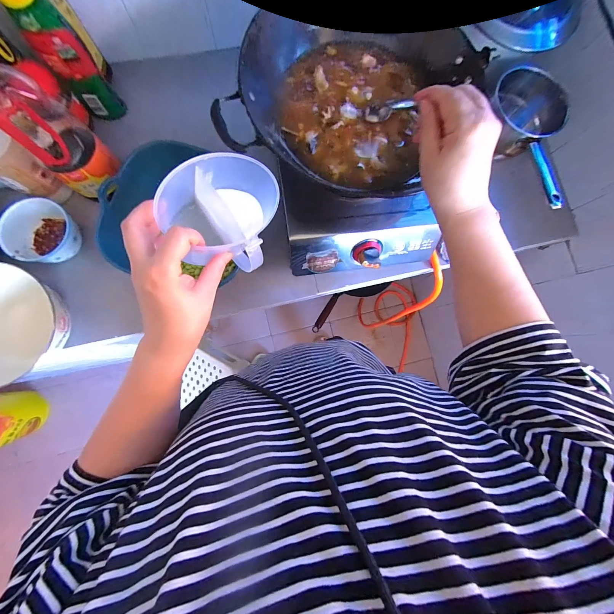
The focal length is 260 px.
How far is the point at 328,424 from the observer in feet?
0.701

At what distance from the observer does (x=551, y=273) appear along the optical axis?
2.195 feet

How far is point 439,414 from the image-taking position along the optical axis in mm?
228

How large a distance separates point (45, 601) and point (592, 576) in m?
0.312

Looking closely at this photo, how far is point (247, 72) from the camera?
1.157 feet

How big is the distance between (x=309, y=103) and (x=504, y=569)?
1.786 ft

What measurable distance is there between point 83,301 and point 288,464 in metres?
0.651

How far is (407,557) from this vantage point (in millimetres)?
141

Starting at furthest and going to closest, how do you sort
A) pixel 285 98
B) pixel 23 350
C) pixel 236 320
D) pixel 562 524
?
pixel 236 320 > pixel 23 350 > pixel 285 98 > pixel 562 524

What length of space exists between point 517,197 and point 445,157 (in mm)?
489

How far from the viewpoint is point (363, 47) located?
425 millimetres

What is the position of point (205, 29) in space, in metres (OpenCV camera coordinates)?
(-0.209, -0.571, 0.542)

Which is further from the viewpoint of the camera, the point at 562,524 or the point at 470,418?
the point at 470,418

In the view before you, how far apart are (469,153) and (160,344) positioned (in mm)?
343

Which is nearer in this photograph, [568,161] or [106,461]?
[106,461]

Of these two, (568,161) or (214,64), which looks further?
(568,161)

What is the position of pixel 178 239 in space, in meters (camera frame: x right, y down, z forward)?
(-0.114, -0.060, 0.235)

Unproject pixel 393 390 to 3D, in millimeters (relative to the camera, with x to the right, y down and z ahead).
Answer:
(78, 76, 239)

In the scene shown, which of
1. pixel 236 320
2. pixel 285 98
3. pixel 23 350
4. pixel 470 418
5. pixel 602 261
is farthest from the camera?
pixel 236 320

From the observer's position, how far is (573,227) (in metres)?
0.584

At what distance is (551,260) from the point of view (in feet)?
2.169

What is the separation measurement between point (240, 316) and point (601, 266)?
1.164 metres

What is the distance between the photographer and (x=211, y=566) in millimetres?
152
